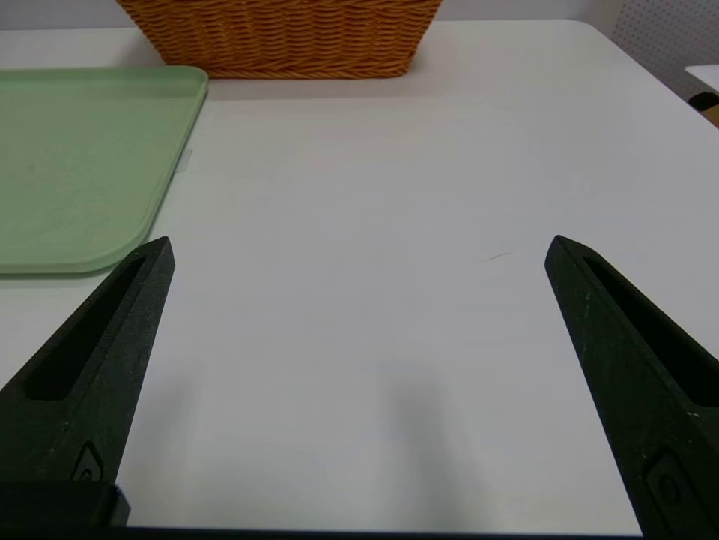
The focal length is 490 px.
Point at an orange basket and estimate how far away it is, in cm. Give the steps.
Position in the image: (243, 38)
Opposite edges: (148, 39), (420, 39)
Apparent span = 420 − 148 = 272 px
Physical span ≈ 23.3 cm
Depth = focal length × physical span / apparent span = 490 × 23.3 / 272 = 42.0 cm
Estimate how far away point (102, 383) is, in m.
0.08
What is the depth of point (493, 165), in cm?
33.3
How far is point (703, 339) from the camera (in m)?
0.22
